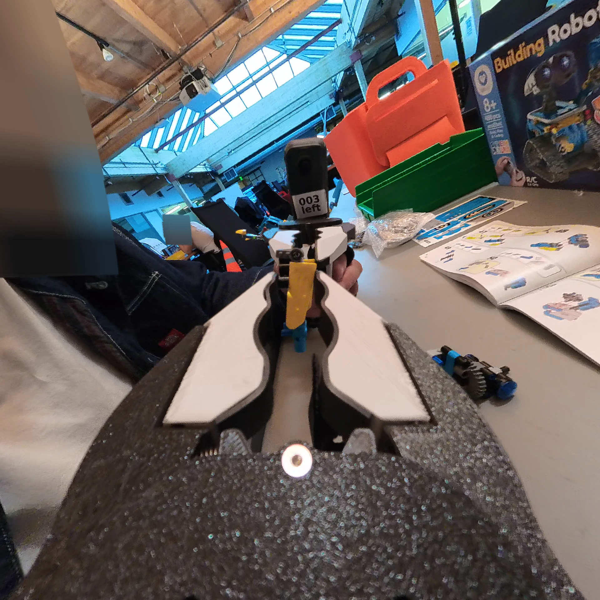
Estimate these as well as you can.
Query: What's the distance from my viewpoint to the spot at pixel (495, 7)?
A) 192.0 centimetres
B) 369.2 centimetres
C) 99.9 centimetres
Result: C
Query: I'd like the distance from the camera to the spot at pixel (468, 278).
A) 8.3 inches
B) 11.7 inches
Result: B
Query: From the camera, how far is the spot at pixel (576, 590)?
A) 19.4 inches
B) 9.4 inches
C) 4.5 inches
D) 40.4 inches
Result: C
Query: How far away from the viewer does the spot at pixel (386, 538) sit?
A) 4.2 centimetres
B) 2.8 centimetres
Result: A
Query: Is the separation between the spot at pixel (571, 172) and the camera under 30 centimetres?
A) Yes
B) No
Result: B
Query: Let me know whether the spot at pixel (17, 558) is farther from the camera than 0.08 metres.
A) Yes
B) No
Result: A
